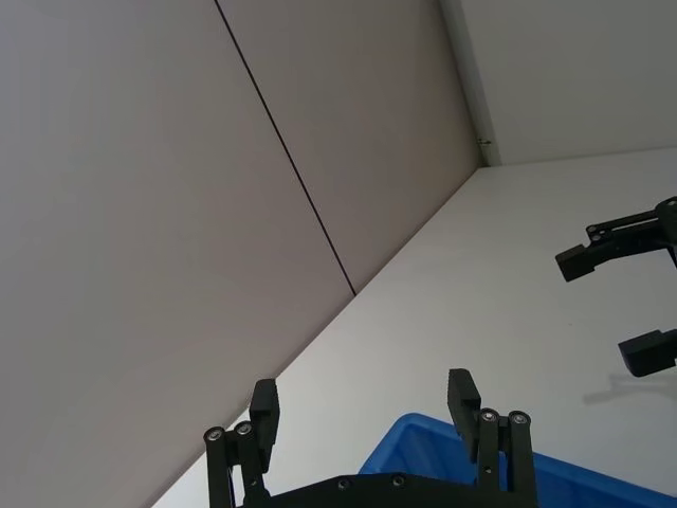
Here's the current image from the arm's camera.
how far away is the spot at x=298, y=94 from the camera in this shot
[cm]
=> 55.0
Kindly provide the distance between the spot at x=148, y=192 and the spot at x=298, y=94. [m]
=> 0.239
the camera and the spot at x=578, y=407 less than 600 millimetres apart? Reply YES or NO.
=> YES.
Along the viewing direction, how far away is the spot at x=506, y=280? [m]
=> 0.515
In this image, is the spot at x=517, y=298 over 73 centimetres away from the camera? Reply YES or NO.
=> NO.
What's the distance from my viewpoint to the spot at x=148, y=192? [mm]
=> 423
